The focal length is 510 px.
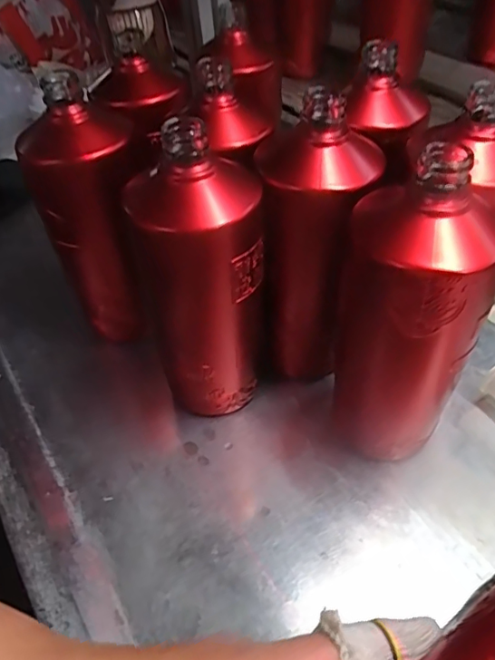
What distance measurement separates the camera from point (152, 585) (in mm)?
319

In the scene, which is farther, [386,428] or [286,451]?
[286,451]

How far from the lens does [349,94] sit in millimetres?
390

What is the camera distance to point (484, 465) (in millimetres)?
378

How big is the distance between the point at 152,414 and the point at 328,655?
25.0cm

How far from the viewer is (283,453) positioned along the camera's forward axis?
1.263 ft

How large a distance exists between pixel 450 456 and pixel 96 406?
11.16 inches

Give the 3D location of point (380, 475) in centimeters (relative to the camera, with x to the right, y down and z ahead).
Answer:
(9.5, 10.4, 36.5)

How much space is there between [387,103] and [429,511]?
0.30m

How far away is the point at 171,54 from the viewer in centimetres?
71.8

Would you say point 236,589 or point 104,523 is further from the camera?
point 104,523

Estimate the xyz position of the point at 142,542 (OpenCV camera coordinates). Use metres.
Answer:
(-0.070, 0.142, 0.341)

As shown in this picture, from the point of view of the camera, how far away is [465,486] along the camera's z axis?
36.7 centimetres

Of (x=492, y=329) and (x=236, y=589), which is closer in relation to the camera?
(x=236, y=589)

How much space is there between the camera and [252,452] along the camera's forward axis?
15.21 inches

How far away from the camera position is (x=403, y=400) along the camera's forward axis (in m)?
0.33

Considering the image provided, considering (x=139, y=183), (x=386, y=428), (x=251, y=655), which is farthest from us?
(x=386, y=428)

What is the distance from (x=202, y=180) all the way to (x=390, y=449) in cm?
21.9

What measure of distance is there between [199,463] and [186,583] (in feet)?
0.28

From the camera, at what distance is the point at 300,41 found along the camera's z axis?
2.822 feet

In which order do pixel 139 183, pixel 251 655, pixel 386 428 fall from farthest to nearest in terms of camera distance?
pixel 386 428
pixel 139 183
pixel 251 655

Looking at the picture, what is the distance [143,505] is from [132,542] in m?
0.03

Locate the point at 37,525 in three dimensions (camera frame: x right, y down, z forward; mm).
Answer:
(-141, 132, 344)
